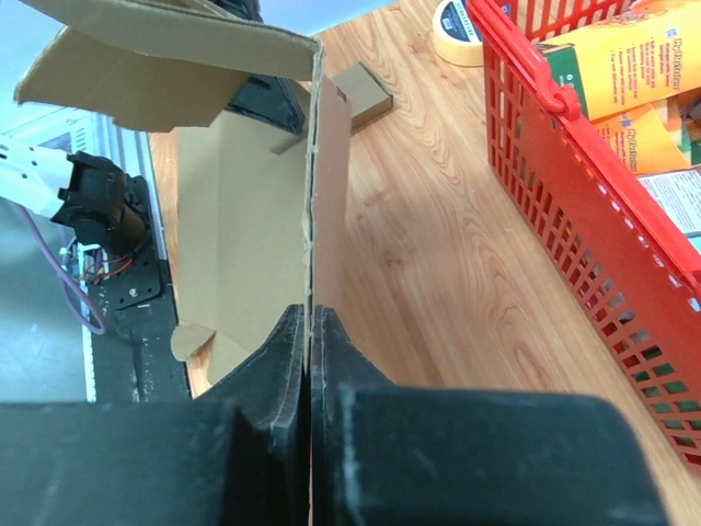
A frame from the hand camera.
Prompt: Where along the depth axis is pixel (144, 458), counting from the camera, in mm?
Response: 31mm

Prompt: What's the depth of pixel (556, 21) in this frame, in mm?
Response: 449mm

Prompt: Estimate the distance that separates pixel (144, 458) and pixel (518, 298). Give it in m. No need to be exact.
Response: 0.53m

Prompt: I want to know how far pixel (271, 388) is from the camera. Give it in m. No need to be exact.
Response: 0.08m

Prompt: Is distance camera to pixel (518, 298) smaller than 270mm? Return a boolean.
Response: False

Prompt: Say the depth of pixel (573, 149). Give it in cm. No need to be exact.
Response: 37cm

